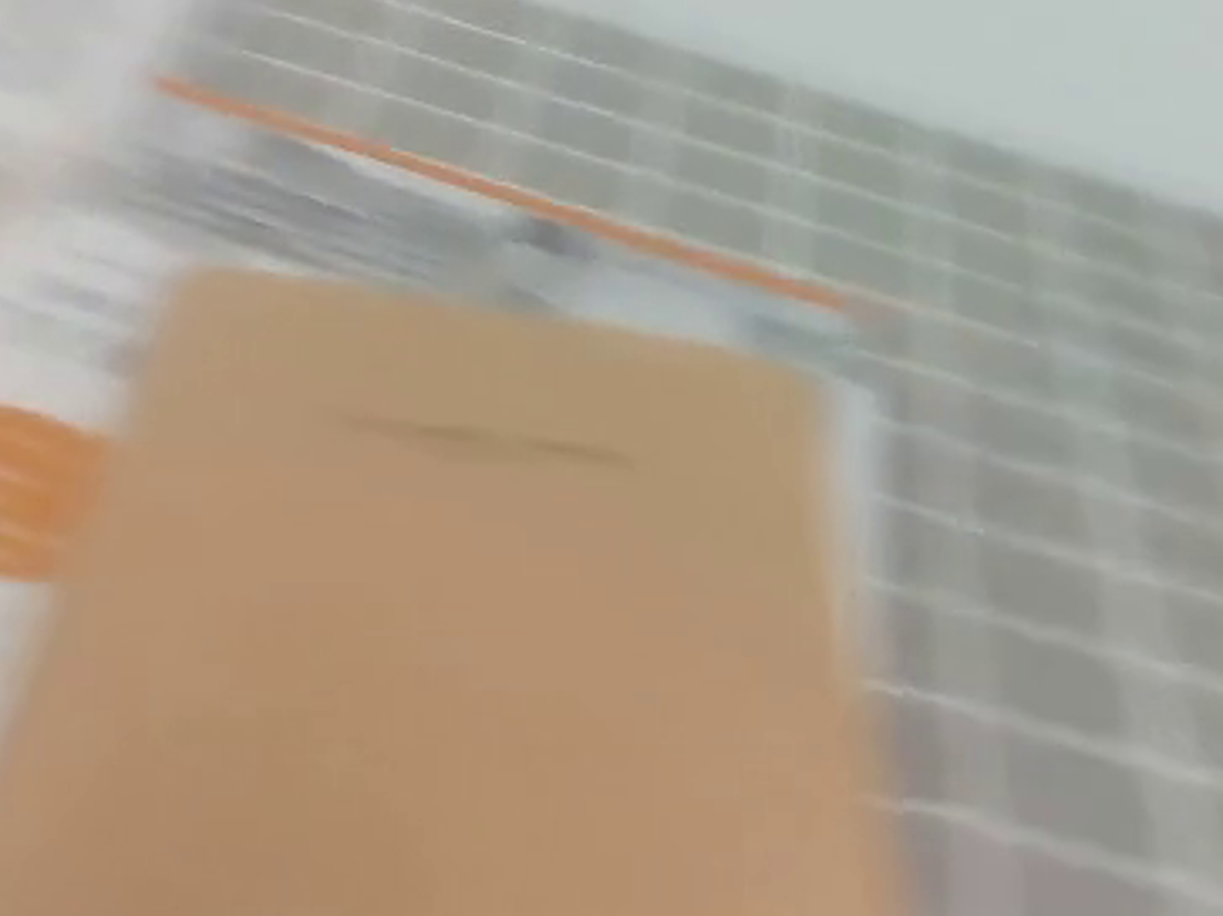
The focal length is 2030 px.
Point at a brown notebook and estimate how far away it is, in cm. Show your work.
Position in the image: (426, 644)
Opposite edges: (38, 643), (867, 643)
Apparent size = 867 - 38 = 829 px
Physical size ≈ 13.9 cm
Distance from the camera = focal length × physical size / apparent size = 2030 × 13.9 / 829 = 34.0 cm
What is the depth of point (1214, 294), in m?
0.683
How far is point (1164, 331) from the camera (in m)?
0.648
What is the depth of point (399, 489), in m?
0.378
